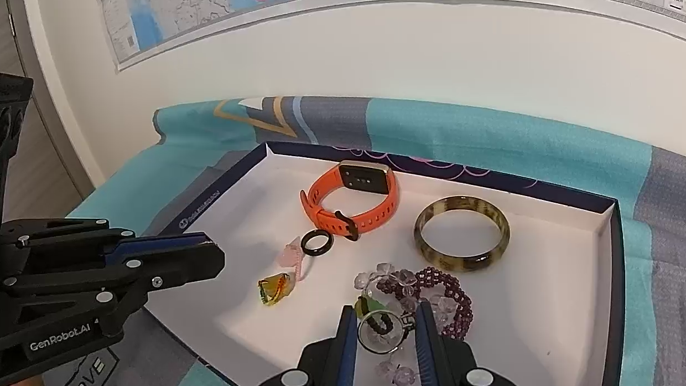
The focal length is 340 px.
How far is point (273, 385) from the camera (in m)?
0.074
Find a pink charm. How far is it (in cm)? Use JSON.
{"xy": [290, 257], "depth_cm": 21.8}
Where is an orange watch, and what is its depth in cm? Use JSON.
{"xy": [352, 175], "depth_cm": 25.8}
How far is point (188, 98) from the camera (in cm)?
44.7
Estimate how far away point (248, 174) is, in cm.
29.0
